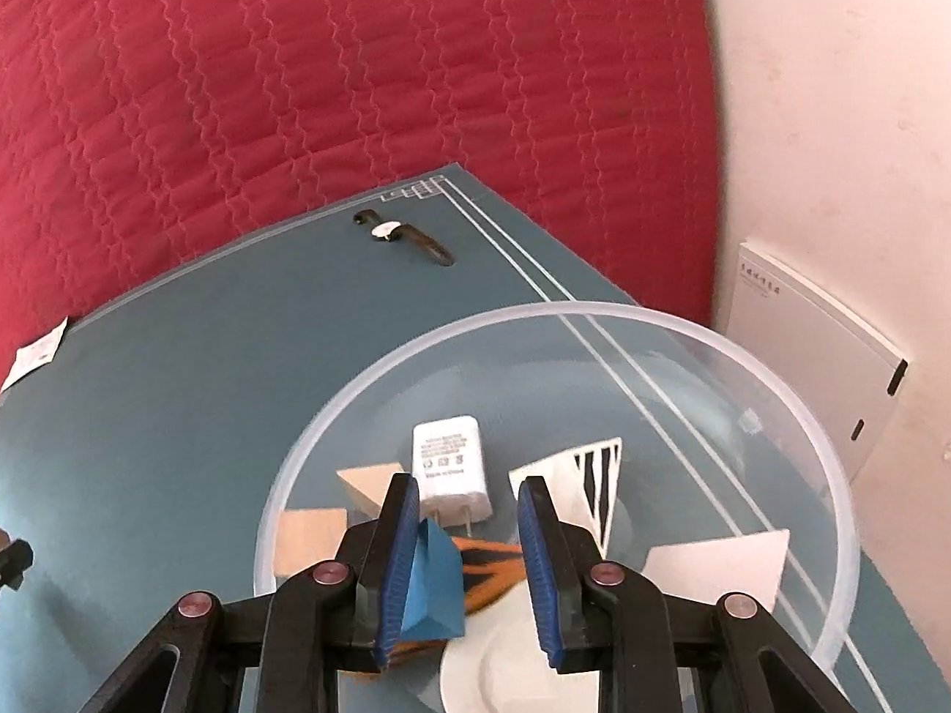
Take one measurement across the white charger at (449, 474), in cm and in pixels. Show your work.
Physical size ≈ 4.7 cm
Endpoints: (440, 419), (458, 526)
Size in the image = √((458 - 440)² + (526 - 419)²) = 109 px
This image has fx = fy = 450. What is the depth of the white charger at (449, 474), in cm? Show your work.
Distance = focal length · physical size / size in the image = 450 · 4.7 / 109 = 19.4 cm
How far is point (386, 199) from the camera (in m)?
0.51
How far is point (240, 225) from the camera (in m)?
0.53
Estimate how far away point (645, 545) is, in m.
0.16
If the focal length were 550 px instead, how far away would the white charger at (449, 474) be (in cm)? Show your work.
Distance = focal length · physical size / size in the image = 550 · 4.7 / 109 = 23.7 cm
